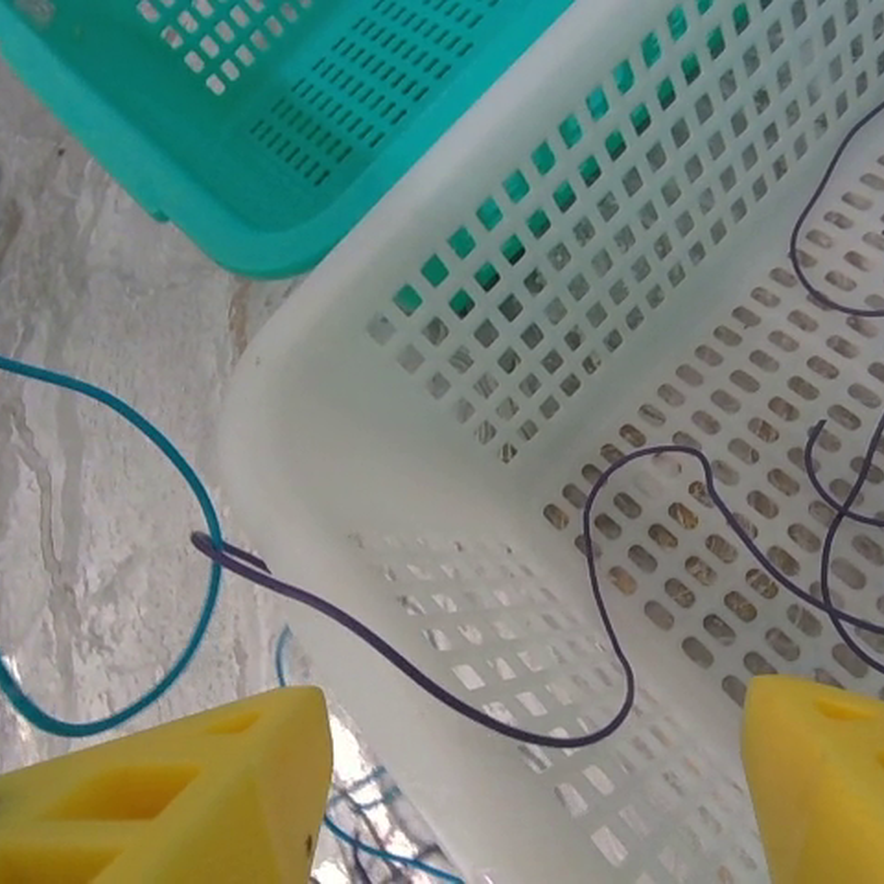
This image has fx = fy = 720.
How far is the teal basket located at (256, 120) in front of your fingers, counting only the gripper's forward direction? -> The forward distance from the fingertips along the gripper's axis to the teal basket located at (256, 120) is 33.7 cm.
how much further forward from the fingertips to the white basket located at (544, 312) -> In the pointing direction, the distance still to close between the jaws and the white basket located at (544, 312) is 14.7 cm.
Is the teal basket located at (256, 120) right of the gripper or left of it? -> The teal basket located at (256, 120) is positioned to the gripper's left.
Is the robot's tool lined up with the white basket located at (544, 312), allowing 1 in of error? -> yes
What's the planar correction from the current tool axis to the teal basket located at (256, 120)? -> The sideways and vertical offset from the gripper's axis to the teal basket located at (256, 120) is 14.0 cm left and 6.5 cm up.
